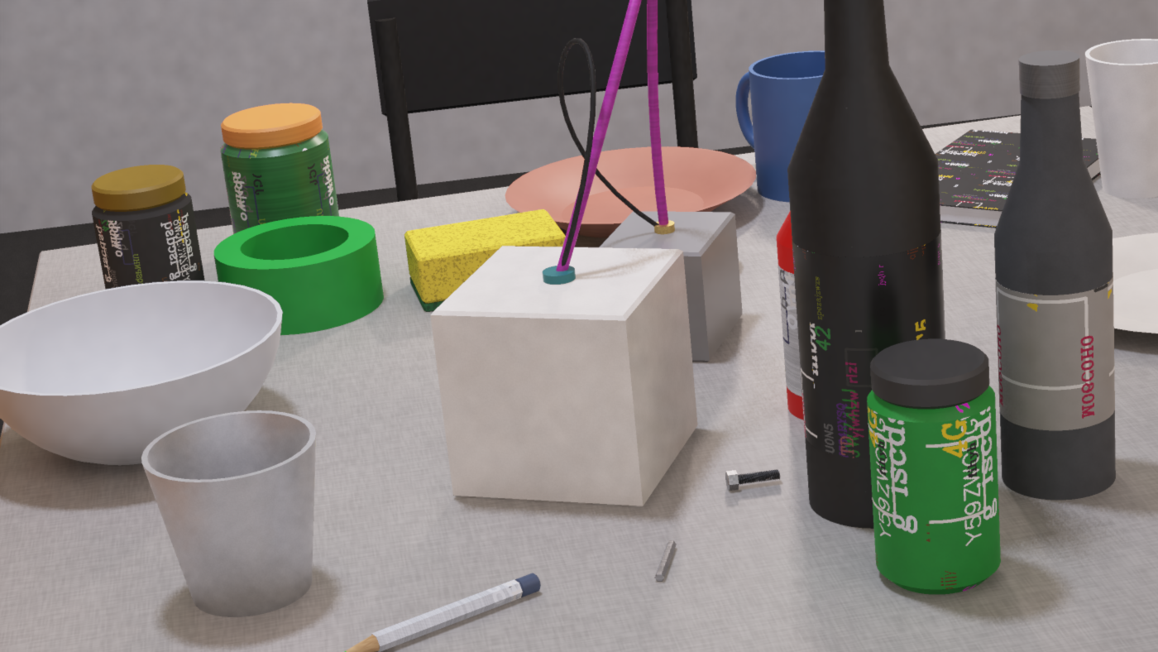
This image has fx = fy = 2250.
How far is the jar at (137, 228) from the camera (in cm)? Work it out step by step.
Real size ≈ 6.7 cm
Edge pixels: (96, 235), (195, 219)
Apparent size = √((195 − 96)² + (235 − 219)²) = 100 px
Distance from the camera = focal length × real size ÷ apparent size = 2250 × 6.7 ÷ 100 = 150.8 cm
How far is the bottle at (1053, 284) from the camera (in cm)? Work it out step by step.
Real size ≈ 23.6 cm
Edge pixels: (1048, 50), (1059, 499)
Apparent size = √((1059 − 1048)² + (499 − 50)²) = 449 px
Distance from the camera = focal length × real size ÷ apparent size = 2250 × 23.6 ÷ 449 = 118.3 cm
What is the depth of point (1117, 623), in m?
1.054
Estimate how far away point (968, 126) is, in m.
1.843
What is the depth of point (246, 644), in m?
1.118
